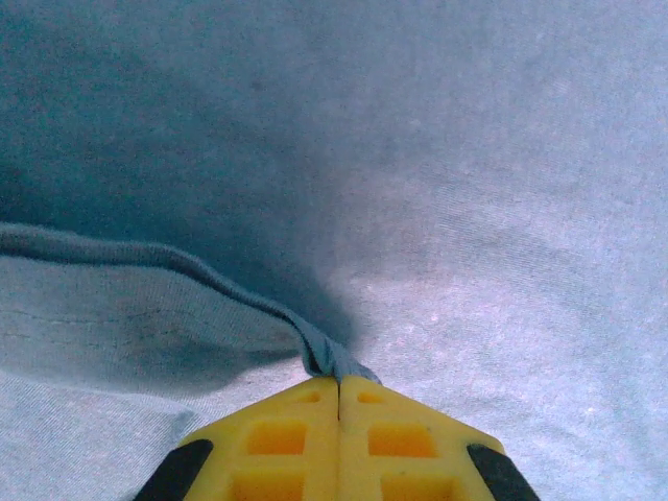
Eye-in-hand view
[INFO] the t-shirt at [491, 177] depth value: 5in.
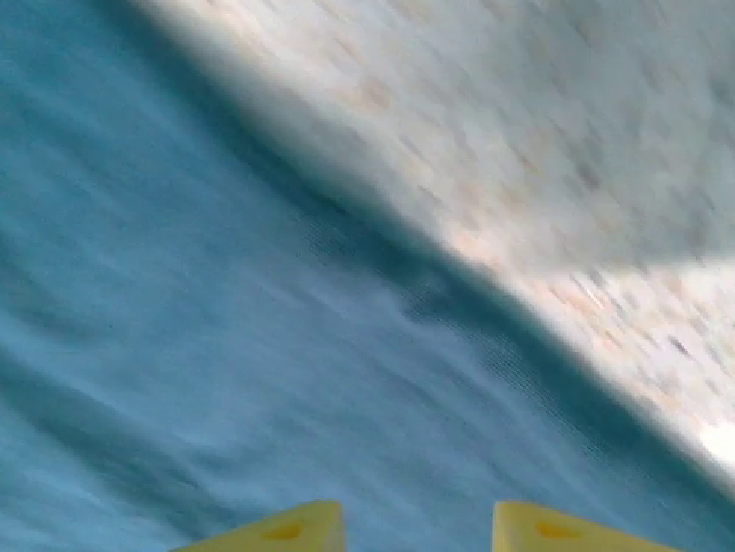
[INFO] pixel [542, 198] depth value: 4in.
